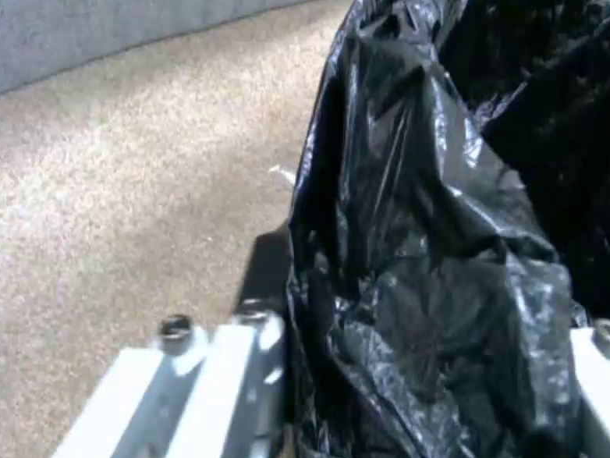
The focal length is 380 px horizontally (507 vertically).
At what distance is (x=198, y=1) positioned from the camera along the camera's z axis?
434 mm

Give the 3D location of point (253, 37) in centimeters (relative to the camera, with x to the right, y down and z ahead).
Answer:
(-5.8, -16.3, 43.7)

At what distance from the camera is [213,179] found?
363 millimetres

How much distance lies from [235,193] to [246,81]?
10.6cm

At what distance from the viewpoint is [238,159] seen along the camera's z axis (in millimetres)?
377

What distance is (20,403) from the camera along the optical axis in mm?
271

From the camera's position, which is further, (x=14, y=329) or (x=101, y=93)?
(x=101, y=93)

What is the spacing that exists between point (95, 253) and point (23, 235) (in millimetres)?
53

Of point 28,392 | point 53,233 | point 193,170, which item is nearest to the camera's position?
point 28,392

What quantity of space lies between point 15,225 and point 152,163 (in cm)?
10.7

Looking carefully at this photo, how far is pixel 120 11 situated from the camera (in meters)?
0.383

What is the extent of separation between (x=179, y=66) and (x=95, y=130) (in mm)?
94

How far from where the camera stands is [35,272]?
30.0cm

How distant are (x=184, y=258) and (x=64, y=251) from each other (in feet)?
0.293

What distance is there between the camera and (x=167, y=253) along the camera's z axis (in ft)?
1.074

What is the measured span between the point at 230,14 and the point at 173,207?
0.218 m

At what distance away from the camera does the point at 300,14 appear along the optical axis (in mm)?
465

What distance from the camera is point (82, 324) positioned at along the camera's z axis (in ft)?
0.963

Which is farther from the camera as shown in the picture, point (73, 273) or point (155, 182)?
point (155, 182)

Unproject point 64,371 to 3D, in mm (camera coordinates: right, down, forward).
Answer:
(-171, 76, 280)

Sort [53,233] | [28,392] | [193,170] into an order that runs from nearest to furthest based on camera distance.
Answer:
[28,392]
[53,233]
[193,170]

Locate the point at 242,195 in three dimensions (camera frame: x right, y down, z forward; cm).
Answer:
(-5.8, -2.4, 36.3)

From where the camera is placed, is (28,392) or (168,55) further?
(168,55)
